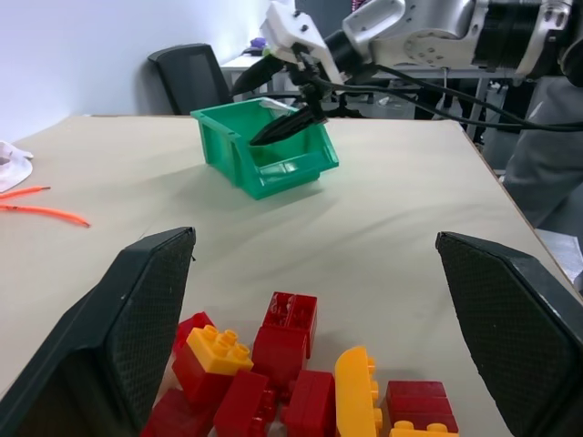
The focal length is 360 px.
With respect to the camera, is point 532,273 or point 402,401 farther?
point 402,401

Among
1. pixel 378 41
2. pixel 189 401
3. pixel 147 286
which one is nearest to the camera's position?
pixel 147 286

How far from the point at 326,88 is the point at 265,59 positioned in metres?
0.075

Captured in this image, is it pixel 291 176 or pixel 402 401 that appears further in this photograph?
pixel 291 176

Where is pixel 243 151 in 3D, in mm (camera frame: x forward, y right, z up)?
(402, -54, 77)

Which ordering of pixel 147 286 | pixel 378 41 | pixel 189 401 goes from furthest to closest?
pixel 378 41 → pixel 189 401 → pixel 147 286

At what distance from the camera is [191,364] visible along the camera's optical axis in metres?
0.197

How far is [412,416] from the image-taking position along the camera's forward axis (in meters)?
0.184

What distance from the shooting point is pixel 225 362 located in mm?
195

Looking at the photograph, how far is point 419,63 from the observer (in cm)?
34.3

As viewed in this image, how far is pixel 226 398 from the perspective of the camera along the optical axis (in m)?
0.182

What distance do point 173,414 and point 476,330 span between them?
0.165 meters

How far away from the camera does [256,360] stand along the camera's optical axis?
0.677 feet

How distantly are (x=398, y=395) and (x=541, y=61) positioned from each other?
0.968 feet

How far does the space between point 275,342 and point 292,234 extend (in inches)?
6.76

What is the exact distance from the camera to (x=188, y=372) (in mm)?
196

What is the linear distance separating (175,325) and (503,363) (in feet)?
0.235

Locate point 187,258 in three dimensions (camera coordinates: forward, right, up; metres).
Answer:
(0.097, -0.028, -0.010)

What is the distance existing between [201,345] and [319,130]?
31.9cm

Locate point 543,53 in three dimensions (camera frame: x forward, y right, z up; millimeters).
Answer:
(295, 209, 139)

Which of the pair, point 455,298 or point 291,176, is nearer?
point 455,298

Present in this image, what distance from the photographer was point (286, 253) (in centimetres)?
34.6

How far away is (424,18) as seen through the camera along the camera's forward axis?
30.4cm
